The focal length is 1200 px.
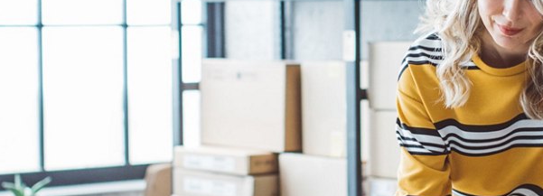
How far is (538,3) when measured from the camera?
1635 millimetres

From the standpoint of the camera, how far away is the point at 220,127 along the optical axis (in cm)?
415

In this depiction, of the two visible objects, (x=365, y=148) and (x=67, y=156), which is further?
(x=67, y=156)

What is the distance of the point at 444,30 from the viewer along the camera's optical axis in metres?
1.80

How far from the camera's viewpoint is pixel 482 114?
179 centimetres

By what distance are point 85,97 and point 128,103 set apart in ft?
0.59

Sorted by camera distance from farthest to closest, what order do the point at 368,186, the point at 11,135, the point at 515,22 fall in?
the point at 11,135, the point at 368,186, the point at 515,22

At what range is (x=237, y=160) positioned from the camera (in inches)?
155

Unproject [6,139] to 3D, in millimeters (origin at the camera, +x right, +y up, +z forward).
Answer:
(-967, -153, 4502)

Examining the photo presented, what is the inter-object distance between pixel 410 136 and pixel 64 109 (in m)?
3.00

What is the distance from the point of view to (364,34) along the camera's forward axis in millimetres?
4462

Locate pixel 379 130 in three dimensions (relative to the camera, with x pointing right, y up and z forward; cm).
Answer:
(33, -10, 363)

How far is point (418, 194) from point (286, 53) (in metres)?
3.02

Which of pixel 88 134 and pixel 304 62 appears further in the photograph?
pixel 88 134

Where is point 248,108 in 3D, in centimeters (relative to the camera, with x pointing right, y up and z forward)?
(-8, -4, 404)

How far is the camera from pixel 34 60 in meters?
4.54

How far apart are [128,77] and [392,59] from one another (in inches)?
60.0

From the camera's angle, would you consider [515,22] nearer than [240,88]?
Yes

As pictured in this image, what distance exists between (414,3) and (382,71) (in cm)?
67

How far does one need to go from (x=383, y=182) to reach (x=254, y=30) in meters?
1.41

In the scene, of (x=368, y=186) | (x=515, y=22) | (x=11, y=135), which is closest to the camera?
(x=515, y=22)

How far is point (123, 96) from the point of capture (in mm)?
4773

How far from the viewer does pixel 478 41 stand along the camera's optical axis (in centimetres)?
179
